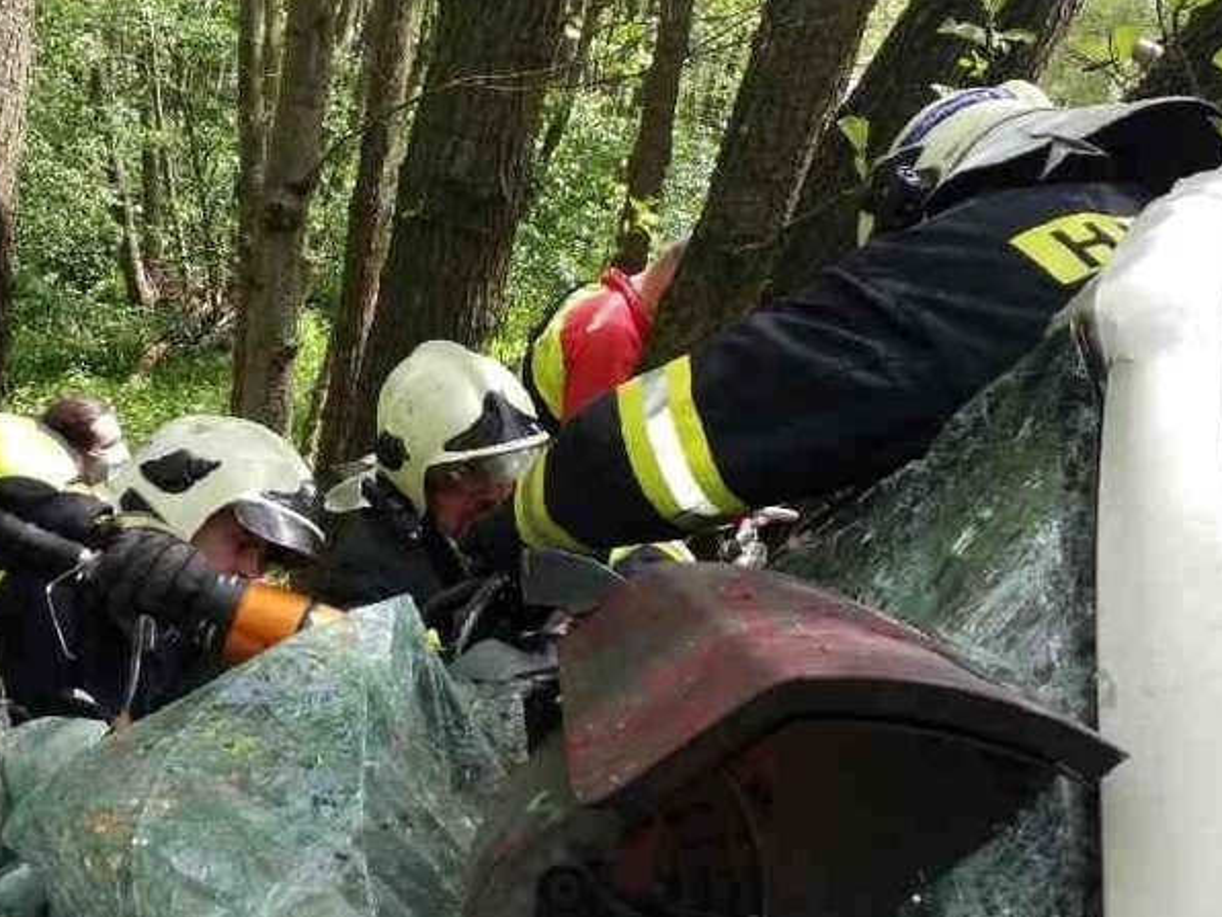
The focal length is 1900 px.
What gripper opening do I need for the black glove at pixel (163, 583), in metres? It's about 0.116 metres across.
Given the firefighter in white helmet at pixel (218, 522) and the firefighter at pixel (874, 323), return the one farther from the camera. That would be the firefighter in white helmet.
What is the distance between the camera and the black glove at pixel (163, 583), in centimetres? That's 213.9 centimetres.
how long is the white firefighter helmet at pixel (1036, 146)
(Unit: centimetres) I'd put the white firefighter helmet at pixel (1036, 146) at 34.8 centimetres.
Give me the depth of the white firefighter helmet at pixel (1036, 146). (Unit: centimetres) Its depth is about 190.1 centimetres.
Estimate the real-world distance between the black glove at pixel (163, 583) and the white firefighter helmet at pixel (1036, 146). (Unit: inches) approx 41.2 inches
